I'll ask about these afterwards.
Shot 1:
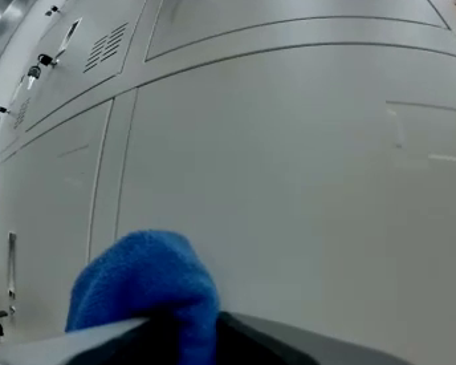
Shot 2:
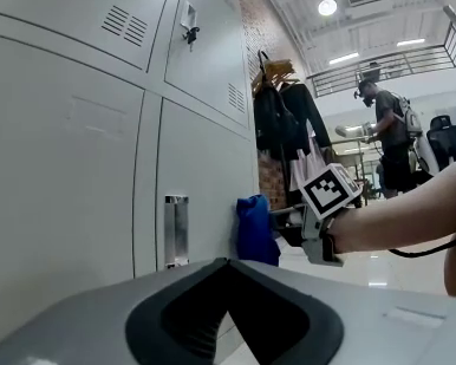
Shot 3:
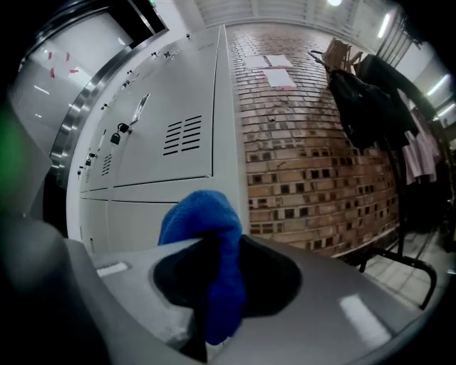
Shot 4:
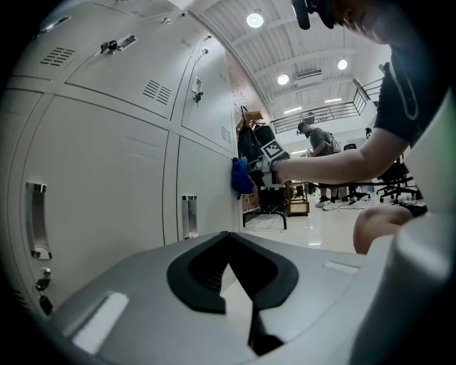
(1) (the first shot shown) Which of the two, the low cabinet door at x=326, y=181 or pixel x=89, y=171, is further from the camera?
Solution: Pixel x=89, y=171.
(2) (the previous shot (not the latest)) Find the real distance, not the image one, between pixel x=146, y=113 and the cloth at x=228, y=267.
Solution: About 13 in.
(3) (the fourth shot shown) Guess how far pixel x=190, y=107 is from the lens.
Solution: About 11 in.
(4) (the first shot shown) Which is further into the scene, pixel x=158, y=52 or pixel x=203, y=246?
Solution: Pixel x=158, y=52.
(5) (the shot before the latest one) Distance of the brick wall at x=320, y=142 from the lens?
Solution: About 20 in.
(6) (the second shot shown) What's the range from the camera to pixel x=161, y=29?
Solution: About 10 in.
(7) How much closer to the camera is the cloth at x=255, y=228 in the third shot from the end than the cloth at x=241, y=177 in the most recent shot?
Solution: 3 in.
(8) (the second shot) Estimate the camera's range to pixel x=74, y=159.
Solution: About 6 in.
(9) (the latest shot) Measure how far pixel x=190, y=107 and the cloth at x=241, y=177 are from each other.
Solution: About 11 in.
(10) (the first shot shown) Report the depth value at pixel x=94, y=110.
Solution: About 7 in.
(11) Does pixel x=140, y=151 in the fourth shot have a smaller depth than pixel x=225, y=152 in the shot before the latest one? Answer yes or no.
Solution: No.
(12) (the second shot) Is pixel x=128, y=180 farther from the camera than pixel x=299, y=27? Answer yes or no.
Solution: No.
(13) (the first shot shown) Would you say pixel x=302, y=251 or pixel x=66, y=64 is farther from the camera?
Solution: Pixel x=66, y=64.
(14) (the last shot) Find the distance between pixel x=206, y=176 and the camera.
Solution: About 12 in.
